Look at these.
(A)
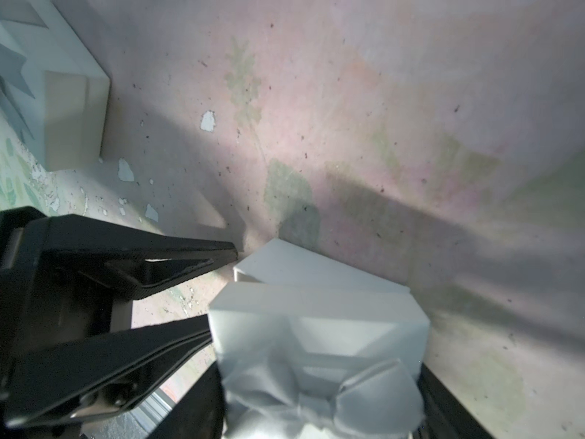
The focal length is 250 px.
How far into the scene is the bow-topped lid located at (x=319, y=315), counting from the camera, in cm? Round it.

7 centimetres

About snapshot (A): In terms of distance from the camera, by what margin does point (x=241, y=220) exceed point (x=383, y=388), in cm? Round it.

8 centimetres

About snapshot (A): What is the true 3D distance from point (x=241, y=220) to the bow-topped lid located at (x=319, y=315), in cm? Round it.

9 centimetres

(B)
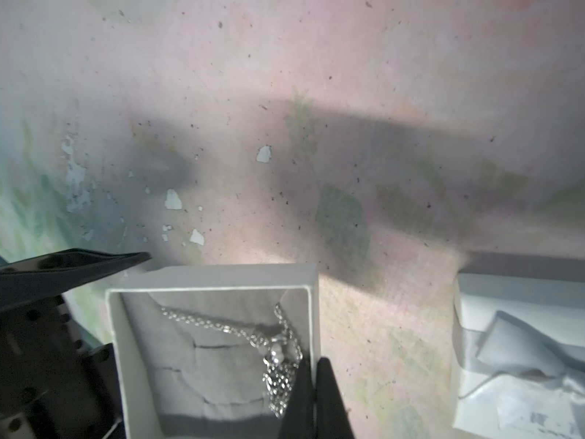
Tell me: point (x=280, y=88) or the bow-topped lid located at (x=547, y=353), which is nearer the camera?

the bow-topped lid located at (x=547, y=353)

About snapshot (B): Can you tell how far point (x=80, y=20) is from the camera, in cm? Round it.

21 centimetres

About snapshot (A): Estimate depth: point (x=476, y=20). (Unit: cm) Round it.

7 centimetres

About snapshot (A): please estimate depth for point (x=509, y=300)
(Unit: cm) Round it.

9 centimetres

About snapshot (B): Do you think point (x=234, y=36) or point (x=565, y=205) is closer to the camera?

point (x=565, y=205)

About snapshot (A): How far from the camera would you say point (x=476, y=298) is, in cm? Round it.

9 centimetres

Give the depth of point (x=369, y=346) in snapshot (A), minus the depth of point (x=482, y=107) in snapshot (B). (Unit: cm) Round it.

-3 centimetres

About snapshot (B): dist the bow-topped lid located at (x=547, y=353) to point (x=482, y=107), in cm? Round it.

10 centimetres

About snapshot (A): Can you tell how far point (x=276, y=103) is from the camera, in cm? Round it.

12 centimetres

